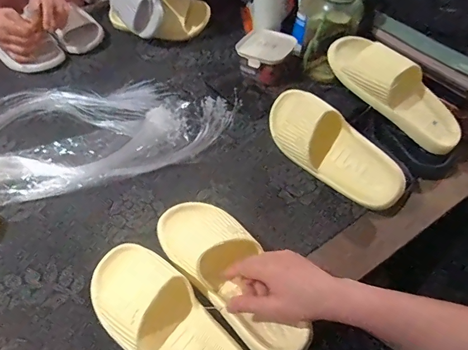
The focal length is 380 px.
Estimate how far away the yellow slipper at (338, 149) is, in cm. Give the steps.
Opposite edges: (272, 104), (399, 199)
Actual size across the view ≈ 26.2 cm
Size in the image = √((399 - 272)² + (199 - 104)²) = 159 px
Depth = focal length · actual size / size in the image = 380 · 26.2 / 159 = 62.6 cm
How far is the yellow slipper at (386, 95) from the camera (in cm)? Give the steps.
Opposite edges: (335, 40), (460, 140)
Actual size across the view ≈ 27.1 cm
Size in the image = √((460 - 335)² + (140 - 40)²) = 160 px
Depth = focal length · actual size / size in the image = 380 · 27.1 / 160 = 64.4 cm
